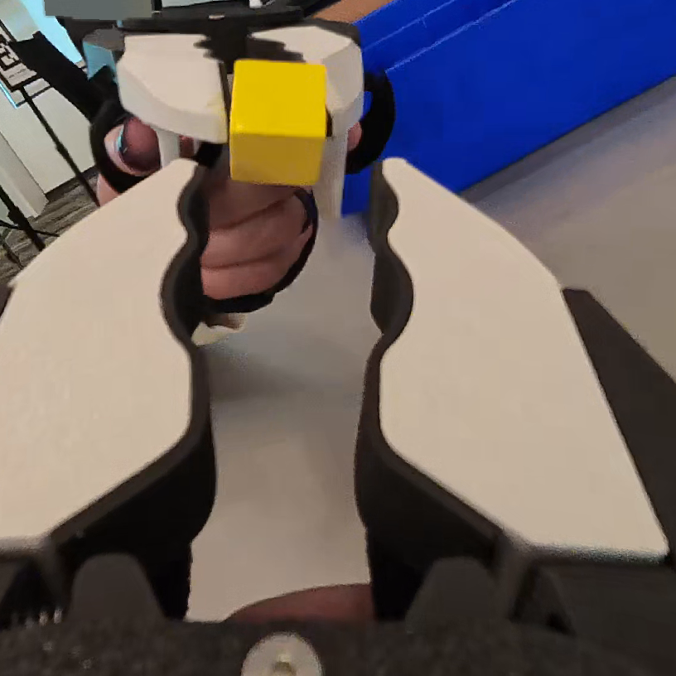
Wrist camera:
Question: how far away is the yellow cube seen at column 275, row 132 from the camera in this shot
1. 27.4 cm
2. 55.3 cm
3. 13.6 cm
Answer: 3

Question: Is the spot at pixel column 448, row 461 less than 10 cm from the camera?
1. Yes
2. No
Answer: 1

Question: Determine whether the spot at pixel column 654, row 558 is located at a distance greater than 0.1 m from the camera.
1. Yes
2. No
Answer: 2

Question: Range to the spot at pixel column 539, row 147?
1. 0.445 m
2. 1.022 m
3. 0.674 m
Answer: 1

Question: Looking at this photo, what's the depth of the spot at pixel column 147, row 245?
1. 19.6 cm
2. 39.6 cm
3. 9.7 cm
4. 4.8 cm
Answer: 3

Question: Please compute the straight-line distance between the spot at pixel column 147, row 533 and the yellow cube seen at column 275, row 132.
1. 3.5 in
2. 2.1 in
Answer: 1

